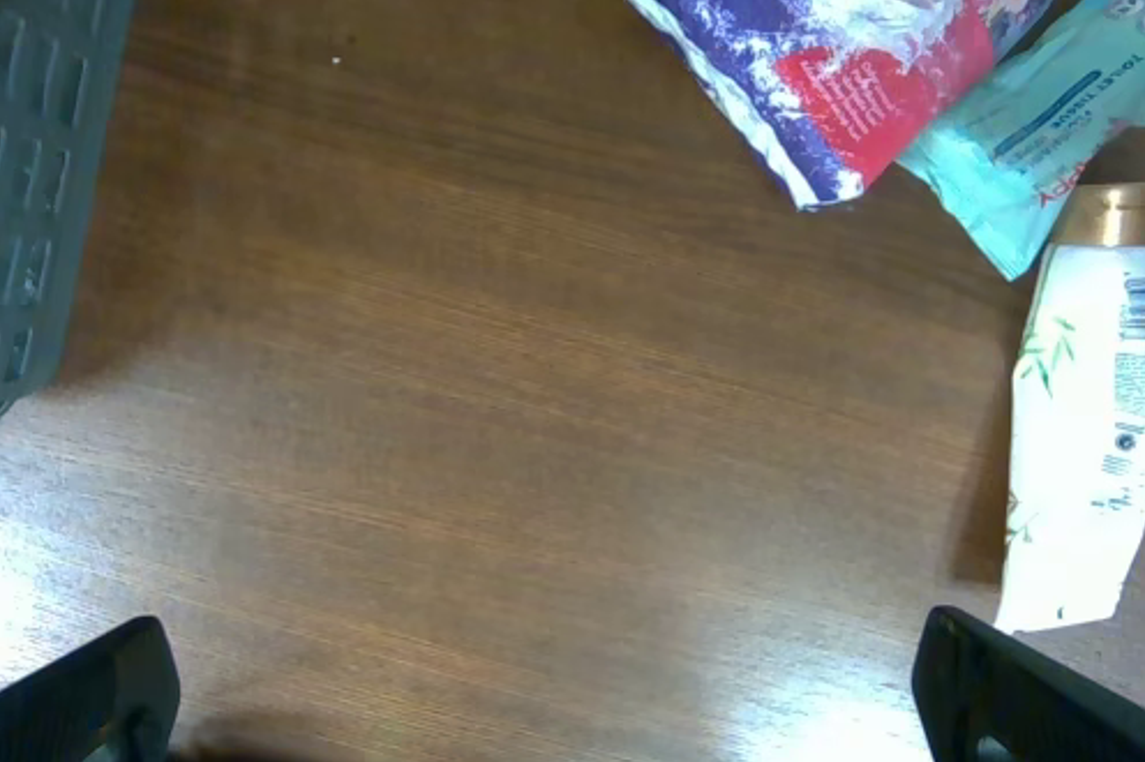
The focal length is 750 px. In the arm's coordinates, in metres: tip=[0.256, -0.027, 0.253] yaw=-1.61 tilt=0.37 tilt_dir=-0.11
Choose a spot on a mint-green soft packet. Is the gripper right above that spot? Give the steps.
Mint-green soft packet: at (1120, 68)
Spot straight below the gripper: (532, 413)
Error right in the picture ≈ 0.240 m
Error up in the picture ≈ 0.151 m
Picture right, in the arm's axes = (cos(yaw), sin(yaw)) = (cos(-1.61), sin(-1.61)) = (-0.039, -0.999)
Picture up, in the arm's axes = (-sin(yaw), cos(yaw)) = (0.999, -0.039)
Move = error right × picture right + error up × picture up = 0.240 × (-0.039, -0.999) + 0.151 × (0.999, -0.039) = (0.141, -0.246) m
Goal = tip + move = (0.256, -0.027) + (0.141, -0.246) = (0.397, -0.273) m
Length of the move = √(0.141² + (-0.246)²) = 0.284 m
Lined up (within 0.02 m)? 0.284 ≥ 0.02, so no
